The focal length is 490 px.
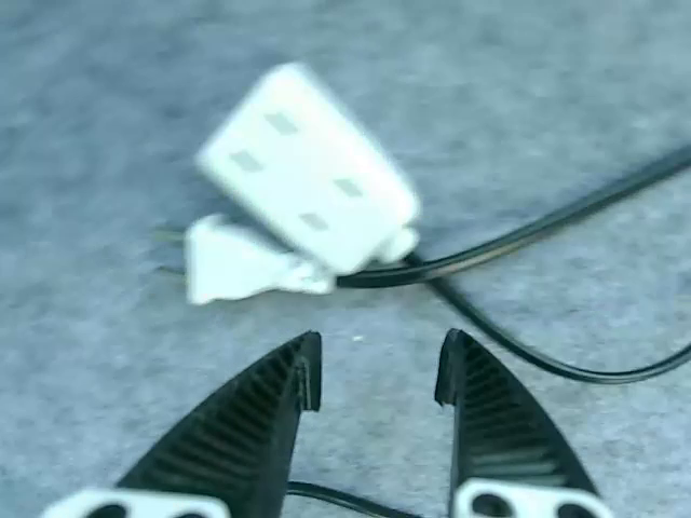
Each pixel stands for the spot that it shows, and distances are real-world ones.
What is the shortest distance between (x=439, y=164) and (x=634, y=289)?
72 millimetres

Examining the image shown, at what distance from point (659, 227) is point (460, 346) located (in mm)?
70

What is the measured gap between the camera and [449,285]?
14.3cm

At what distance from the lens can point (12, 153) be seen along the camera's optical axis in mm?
131

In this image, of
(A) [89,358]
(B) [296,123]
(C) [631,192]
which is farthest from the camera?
(A) [89,358]

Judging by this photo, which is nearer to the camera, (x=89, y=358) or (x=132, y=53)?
(x=132, y=53)

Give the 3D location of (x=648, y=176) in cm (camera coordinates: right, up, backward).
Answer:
(7.8, 2.2, -13.1)

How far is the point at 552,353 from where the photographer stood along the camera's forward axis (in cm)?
15.6

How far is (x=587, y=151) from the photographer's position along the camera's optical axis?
131 mm

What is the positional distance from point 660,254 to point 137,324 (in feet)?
0.520

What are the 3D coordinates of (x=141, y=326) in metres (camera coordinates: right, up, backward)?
(-0.068, -0.021, -0.153)

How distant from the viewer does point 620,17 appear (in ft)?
0.389

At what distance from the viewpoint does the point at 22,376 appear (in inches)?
6.32

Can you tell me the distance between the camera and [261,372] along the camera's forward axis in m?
0.109

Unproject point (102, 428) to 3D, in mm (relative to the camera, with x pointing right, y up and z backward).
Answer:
(-89, -59, -169)

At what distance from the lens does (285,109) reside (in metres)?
0.110

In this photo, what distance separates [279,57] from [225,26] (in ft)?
0.047

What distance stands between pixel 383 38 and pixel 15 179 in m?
0.107

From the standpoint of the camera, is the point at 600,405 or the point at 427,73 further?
the point at 600,405

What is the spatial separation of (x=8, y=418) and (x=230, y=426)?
0.412 feet

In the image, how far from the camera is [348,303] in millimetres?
150

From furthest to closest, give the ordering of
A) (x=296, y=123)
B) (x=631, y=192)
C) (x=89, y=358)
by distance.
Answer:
(x=89, y=358) > (x=631, y=192) > (x=296, y=123)
